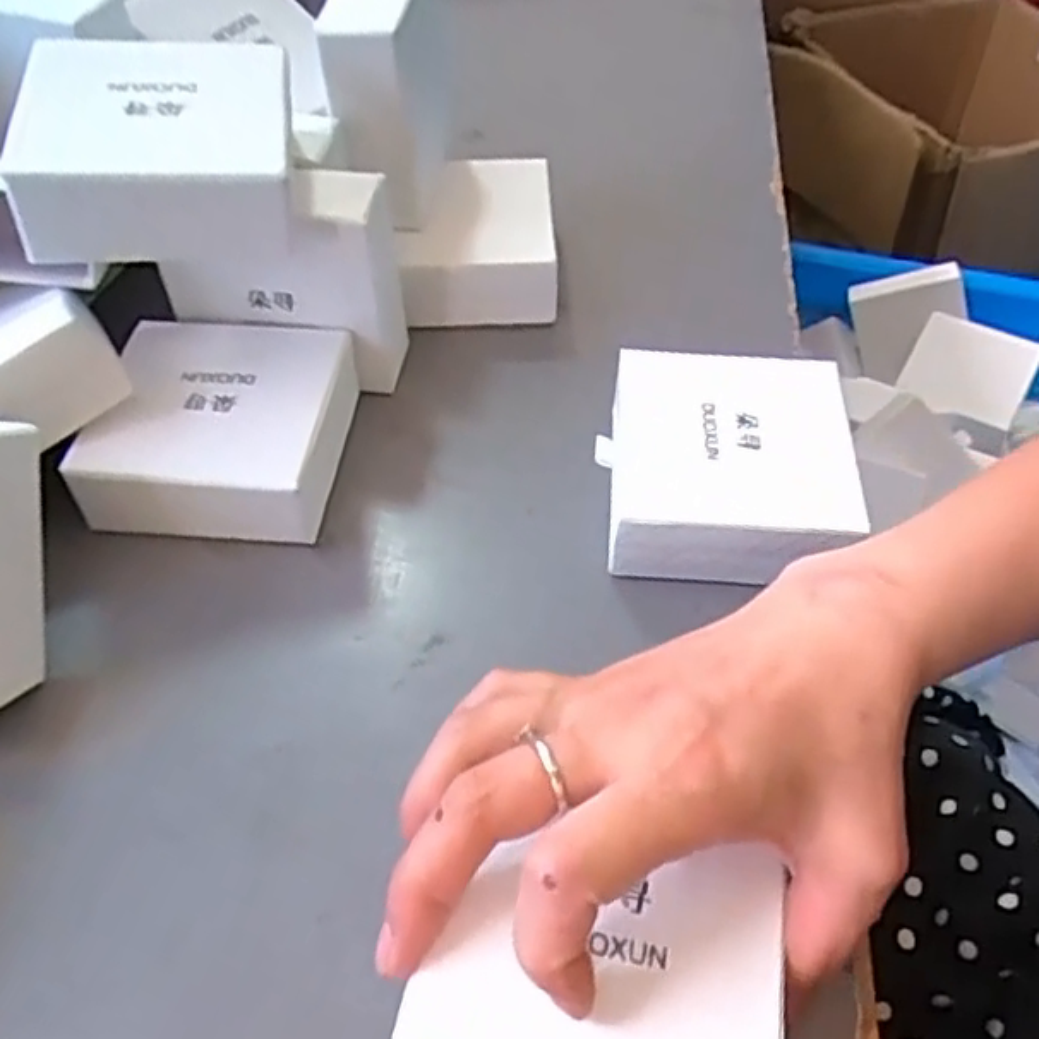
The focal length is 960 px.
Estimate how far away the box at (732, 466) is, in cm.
38.2
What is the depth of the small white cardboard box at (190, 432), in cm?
39.5
